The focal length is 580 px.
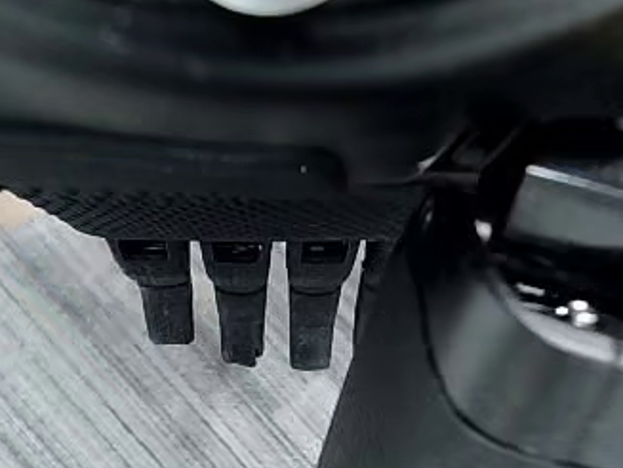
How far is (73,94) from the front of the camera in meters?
0.056

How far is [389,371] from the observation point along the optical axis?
6.7cm

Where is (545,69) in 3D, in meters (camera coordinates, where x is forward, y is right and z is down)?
(0.053, 0.020, -0.013)

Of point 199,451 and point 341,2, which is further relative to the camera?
point 199,451

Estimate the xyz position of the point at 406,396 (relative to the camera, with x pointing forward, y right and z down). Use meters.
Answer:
(0.065, 0.011, 0.019)

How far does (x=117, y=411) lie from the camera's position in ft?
1.825

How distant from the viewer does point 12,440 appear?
53.5cm

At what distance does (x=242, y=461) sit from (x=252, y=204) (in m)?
0.535

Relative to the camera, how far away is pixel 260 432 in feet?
1.861

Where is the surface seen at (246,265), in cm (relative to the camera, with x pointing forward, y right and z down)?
(13.9, -1.6, 0.8)

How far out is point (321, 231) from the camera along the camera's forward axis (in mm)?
84

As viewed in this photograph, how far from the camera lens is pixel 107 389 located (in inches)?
22.19

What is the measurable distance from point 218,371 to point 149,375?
0.231ft

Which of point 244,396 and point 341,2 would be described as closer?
point 341,2

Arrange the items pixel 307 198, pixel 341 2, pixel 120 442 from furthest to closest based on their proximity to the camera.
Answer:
pixel 120 442, pixel 307 198, pixel 341 2

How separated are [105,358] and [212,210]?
0.548 meters

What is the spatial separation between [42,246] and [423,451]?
0.623 m

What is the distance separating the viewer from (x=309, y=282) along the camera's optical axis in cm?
13.3

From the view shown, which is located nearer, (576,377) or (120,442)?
(576,377)

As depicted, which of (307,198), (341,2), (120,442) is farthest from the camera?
(120,442)

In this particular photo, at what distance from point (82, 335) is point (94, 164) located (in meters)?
0.568

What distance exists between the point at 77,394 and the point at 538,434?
58.2 cm

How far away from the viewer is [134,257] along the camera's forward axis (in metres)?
0.122
